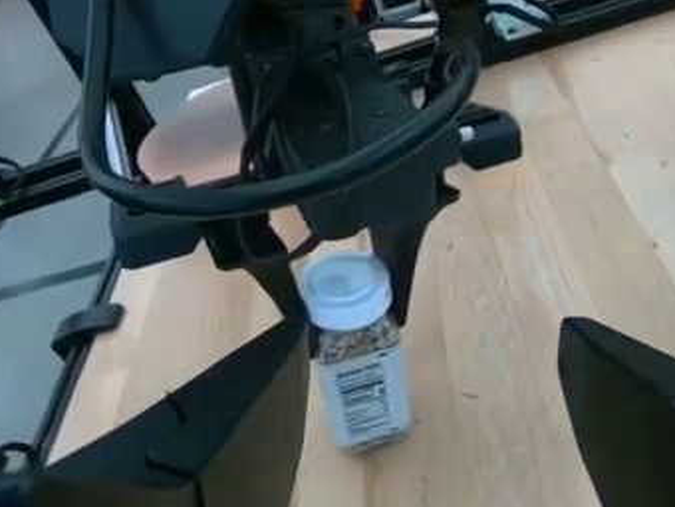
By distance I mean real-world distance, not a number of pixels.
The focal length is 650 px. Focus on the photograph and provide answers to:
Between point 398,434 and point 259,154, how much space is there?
174 mm

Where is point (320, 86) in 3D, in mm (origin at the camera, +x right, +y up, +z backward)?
(-6, 64, -246)

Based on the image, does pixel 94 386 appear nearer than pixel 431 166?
No

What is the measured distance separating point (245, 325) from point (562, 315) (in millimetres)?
224

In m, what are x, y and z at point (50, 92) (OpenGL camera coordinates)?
(-1.619, 0.912, -3.663)

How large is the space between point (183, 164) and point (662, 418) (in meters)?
0.577

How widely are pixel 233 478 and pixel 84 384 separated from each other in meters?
0.463

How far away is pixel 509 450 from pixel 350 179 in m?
0.201

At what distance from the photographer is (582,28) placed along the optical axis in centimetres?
61.5

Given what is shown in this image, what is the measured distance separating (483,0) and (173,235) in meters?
0.479

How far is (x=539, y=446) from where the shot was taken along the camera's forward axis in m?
0.326

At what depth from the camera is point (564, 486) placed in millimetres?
306

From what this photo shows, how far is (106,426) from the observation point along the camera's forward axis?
0.450 m

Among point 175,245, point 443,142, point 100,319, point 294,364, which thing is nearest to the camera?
point 294,364

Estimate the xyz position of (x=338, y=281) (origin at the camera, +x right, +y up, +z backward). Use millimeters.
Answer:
(1, -13, -306)

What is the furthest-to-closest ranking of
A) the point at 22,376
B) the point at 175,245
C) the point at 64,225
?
the point at 64,225
the point at 22,376
the point at 175,245

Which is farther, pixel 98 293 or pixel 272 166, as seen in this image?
pixel 98 293

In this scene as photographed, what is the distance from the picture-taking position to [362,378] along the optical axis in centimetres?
31.8

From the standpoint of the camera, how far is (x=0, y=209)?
0.769m

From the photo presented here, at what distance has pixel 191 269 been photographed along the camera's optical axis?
55.4 centimetres

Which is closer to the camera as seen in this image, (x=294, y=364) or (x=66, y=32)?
(x=294, y=364)

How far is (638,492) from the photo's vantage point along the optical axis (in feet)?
0.262

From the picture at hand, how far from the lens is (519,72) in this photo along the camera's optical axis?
0.610 metres
